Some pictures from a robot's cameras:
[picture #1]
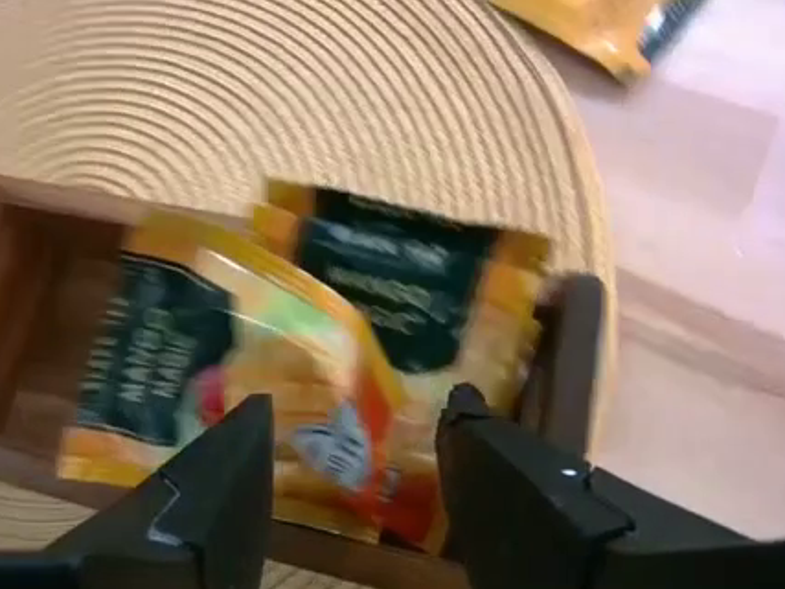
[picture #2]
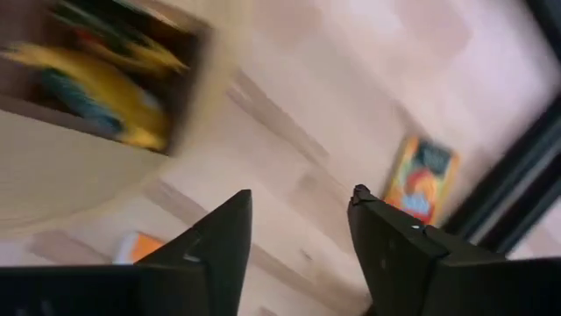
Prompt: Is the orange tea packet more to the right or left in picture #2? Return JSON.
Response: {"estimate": "right"}

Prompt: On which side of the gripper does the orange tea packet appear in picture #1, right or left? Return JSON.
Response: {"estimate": "left"}

